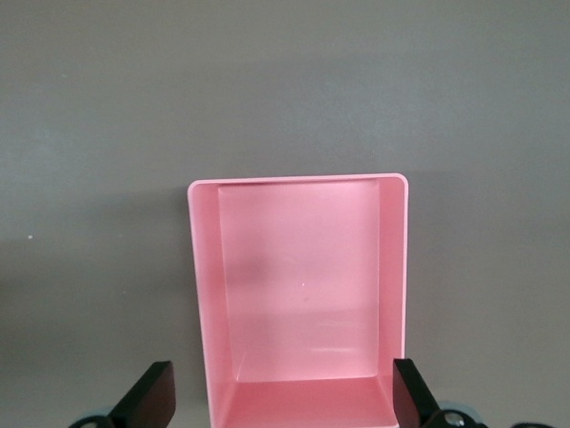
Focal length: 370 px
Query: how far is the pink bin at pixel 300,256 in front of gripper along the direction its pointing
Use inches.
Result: 14.0 in
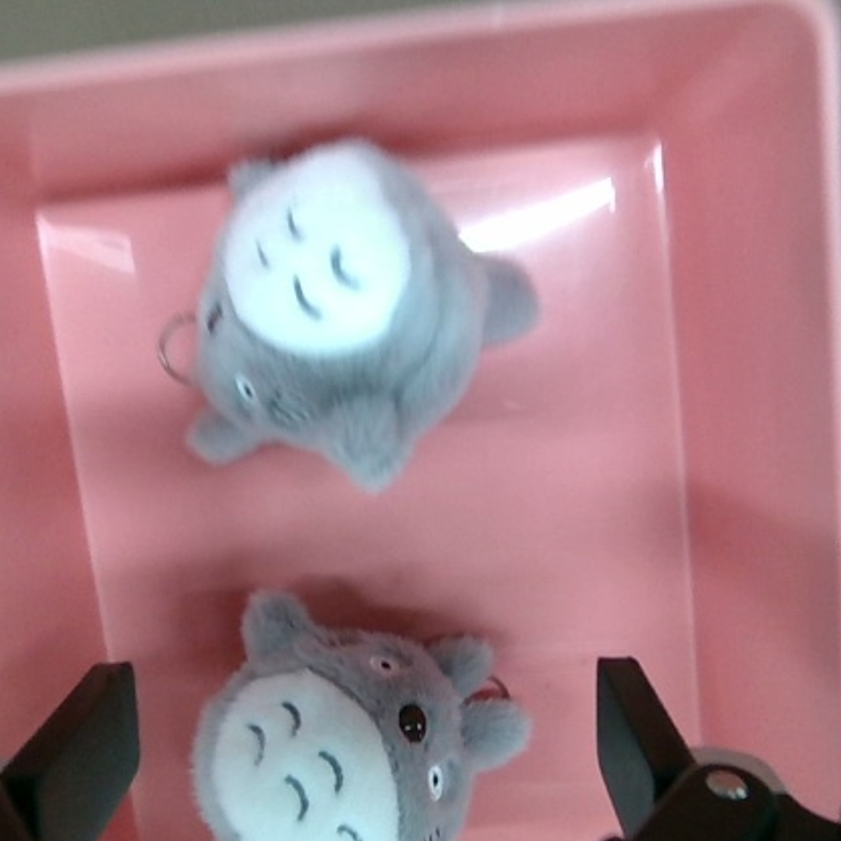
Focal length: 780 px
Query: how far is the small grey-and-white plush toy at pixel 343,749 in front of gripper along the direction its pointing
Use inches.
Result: 2.3 in
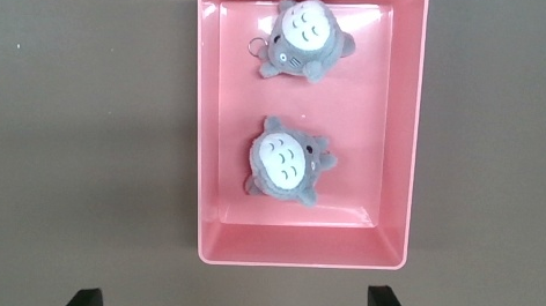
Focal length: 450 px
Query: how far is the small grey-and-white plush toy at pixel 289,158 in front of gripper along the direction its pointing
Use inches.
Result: 14.4 in
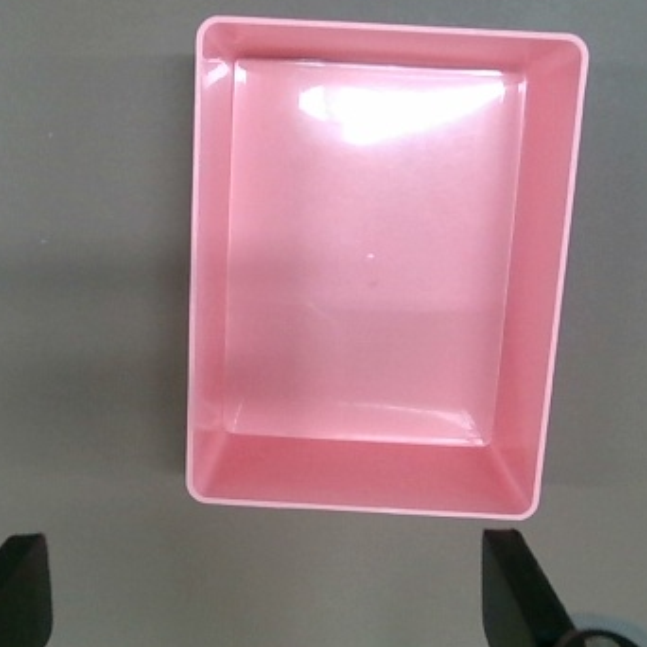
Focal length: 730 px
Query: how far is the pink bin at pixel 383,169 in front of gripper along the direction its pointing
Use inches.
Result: 16.0 in
